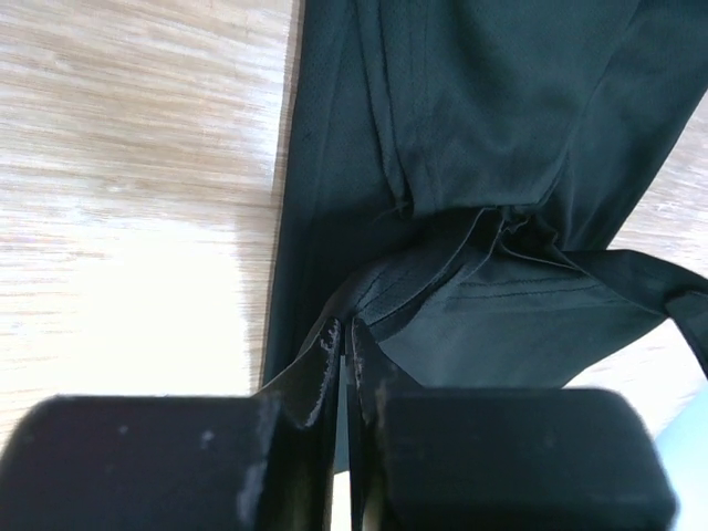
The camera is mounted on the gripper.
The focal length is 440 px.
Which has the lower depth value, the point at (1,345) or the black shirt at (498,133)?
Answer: point at (1,345)
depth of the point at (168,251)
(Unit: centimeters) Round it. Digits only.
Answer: 16
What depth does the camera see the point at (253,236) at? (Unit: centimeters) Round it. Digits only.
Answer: 17
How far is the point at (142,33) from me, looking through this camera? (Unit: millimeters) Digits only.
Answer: 121
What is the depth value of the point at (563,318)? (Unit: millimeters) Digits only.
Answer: 256
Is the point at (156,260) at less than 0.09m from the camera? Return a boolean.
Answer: false
